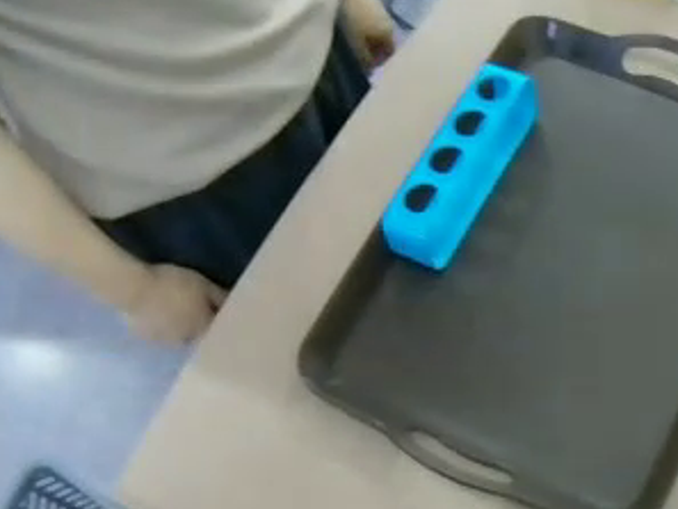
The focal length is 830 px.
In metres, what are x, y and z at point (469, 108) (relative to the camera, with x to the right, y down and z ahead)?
(0.099, -0.116, 0.642)

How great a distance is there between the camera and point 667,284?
0.592 meters

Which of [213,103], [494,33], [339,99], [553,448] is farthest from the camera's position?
[339,99]

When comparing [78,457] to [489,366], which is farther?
[78,457]

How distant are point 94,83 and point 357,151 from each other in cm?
23.6

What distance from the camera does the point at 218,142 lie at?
72.1 cm

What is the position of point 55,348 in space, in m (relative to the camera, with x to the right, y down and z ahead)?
(-0.664, 0.200, 1.852)

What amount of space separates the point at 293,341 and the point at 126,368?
3.963 feet

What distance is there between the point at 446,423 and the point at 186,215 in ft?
1.078

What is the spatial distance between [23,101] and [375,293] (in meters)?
0.324

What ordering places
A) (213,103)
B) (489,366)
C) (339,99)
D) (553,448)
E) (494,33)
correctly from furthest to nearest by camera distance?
(339,99)
(494,33)
(213,103)
(489,366)
(553,448)

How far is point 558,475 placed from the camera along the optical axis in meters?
0.549

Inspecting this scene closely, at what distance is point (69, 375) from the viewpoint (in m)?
1.808

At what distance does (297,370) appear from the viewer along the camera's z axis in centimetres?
64.3

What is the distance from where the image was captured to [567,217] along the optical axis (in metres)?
0.640

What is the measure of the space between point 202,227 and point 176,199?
0.175 feet

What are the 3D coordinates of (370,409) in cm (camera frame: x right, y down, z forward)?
(2.2, 11.3, 60.0)

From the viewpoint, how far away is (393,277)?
65.7cm

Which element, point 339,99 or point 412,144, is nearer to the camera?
point 412,144

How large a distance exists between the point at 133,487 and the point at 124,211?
0.245 meters

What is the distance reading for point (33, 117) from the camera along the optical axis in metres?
0.643

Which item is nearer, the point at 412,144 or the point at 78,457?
the point at 412,144

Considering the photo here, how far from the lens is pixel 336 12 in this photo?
0.835 m
